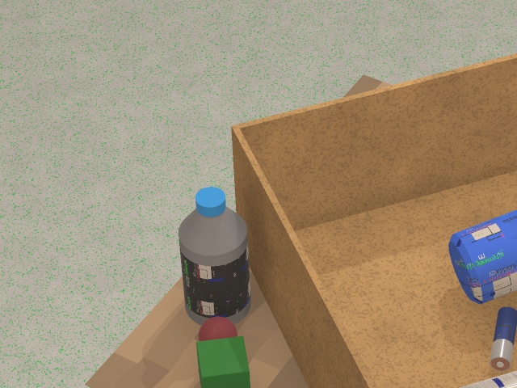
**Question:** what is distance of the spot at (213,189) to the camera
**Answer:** approximately 162cm

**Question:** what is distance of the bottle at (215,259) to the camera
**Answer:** approximately 163cm

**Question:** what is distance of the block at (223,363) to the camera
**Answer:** approximately 160cm

